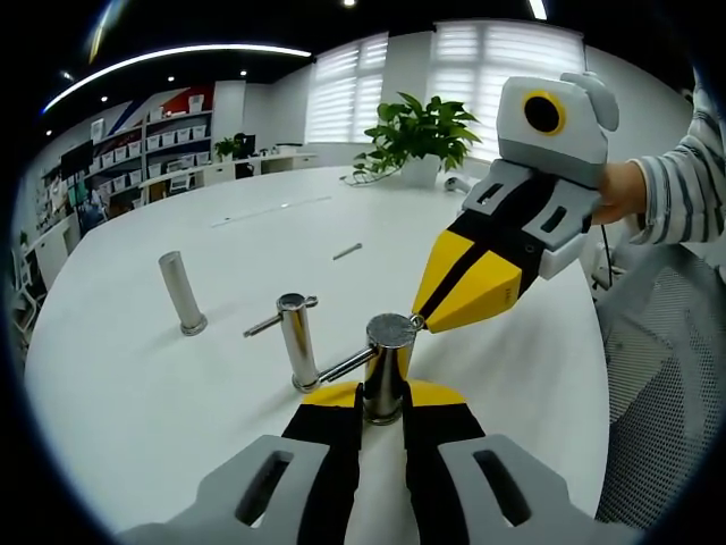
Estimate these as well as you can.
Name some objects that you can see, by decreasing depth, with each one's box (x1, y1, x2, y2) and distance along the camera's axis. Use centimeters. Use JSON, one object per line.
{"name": "white storage bin", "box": [192, 125, 206, 140], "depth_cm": 301.4}
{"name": "white window blind", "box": [305, 34, 388, 143], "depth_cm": 272.9}
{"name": "green potted plant", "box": [214, 137, 239, 161], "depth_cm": 232.1}
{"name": "green potted plant", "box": [353, 92, 480, 186], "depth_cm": 70.5}

